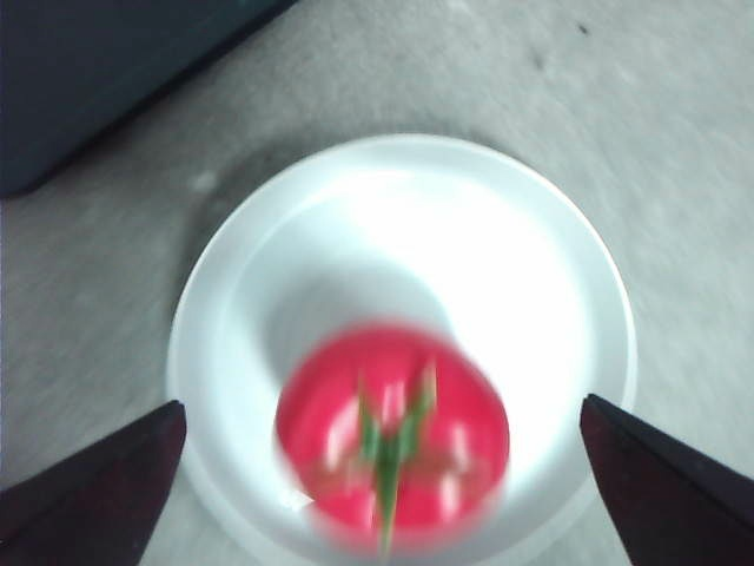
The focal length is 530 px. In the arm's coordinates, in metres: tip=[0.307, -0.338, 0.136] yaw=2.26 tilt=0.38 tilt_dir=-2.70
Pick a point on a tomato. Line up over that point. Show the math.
Tomato: pixel (394, 439)
Going straight down, the gripper lands at: (375, 381)
Gap right in the image ≈ 0.005 m
Gap up in the image ≈ -0.017 m
Image right, in the arm's axes = (cos(yaw), sin(yaw)) = (cos(2.26), sin(2.26)) = (-0.636, 0.772)
Image up, in the arm's axes = (-sin(yaw), cos(yaw)) = (-0.772, -0.636)
Move = gap right × image right + gap up × image up = 0.005 × (-0.636, 0.772) + (-0.017) × (-0.772, -0.636) = (0.010, 0.015) m
New position = tip + move = (0.307, -0.338) + (0.010, 0.015) = (0.317, -0.323) m
Length of the move = √(0.010² + 0.015²) = 0.018 m
Lined up to begin with (within 0.02 m)? 0.018 < 0.02, so yes
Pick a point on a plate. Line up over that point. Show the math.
Plate: pixel (470, 248)
Going straight down, the gripper lands at: (375, 381)
Gap right in the image ≈ 0.044 m
Gap up in the image ≈ 0.045 m
Image right, in the arm's axes = (cos(yaw), sin(yaw)) = (cos(2.26), sin(2.26)) = (-0.636, 0.772)
Image up, in the arm's axes = (-sin(yaw), cos(yaw)) = (-0.772, -0.636)
Move = gap right × image right + gap up × image up = 0.044 × (-0.636, 0.772) + 0.045 × (-0.772, -0.636) = (-0.063, 0.005) m
New position = tip + move = (0.307, -0.338) + (-0.063, 0.005) = (0.244, -0.333) m
Length of the move = √((-0.063)² + 0.005²) = 0.063 m
Lined up to begin with (within 0.02 m)? 0.063 ≥ 0.02, so no
